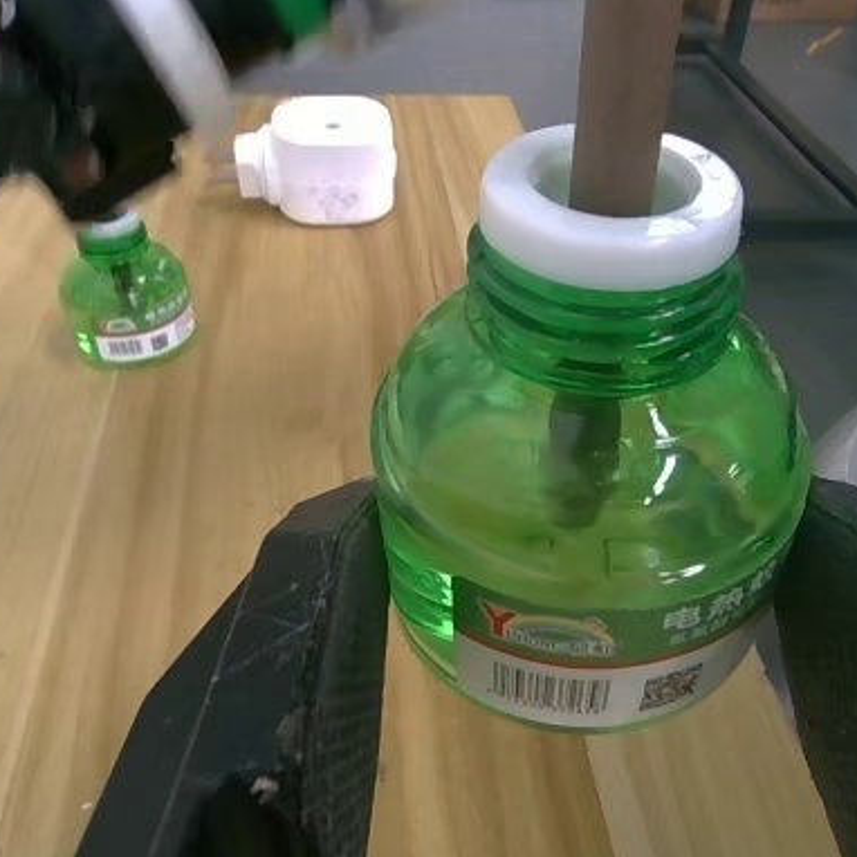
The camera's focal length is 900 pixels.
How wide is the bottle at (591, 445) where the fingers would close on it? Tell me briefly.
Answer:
The physical width of the bottle at (591, 445) comes out to 0.039 meters.
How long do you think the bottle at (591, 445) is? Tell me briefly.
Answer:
The longest side of the bottle at (591, 445) is approximately 0.056 meters.
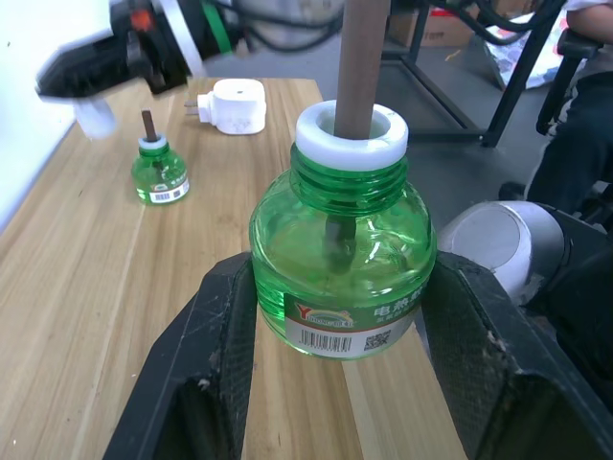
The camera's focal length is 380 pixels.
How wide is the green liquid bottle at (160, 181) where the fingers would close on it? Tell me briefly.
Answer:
The physical width of the green liquid bottle at (160, 181) comes out to 0.041 meters.
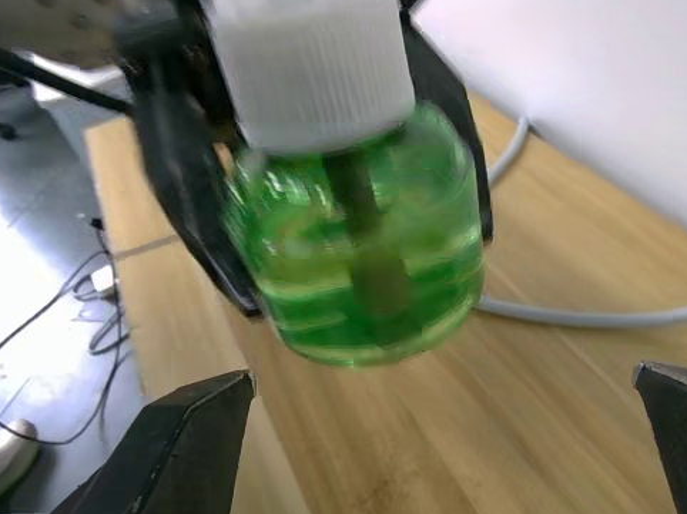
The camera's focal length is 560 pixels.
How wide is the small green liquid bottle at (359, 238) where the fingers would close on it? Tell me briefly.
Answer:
The physical width of the small green liquid bottle at (359, 238) comes out to 0.040 meters.
